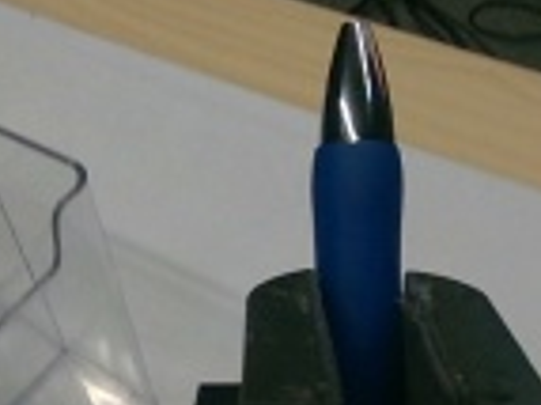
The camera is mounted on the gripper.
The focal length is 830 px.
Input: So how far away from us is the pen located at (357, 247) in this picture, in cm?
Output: About 8.6 centimetres.
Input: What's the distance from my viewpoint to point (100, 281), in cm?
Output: About 20.2 centimetres.
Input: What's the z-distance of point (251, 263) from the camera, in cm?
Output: About 29.3 centimetres.
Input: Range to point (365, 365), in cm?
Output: About 8.5 centimetres.
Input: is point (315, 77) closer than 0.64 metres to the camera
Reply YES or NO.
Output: YES.
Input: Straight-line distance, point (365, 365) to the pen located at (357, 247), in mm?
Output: About 12 millimetres.
